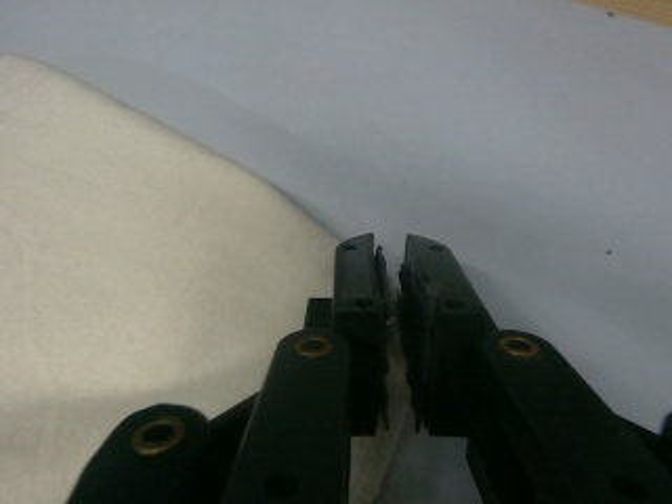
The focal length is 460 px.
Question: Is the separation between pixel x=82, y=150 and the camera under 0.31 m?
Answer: Yes

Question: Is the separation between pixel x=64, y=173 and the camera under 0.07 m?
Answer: No

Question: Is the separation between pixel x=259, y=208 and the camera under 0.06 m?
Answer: No

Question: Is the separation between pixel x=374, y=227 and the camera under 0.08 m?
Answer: No

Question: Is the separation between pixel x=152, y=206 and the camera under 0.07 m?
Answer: No

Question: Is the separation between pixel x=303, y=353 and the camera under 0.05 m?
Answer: No

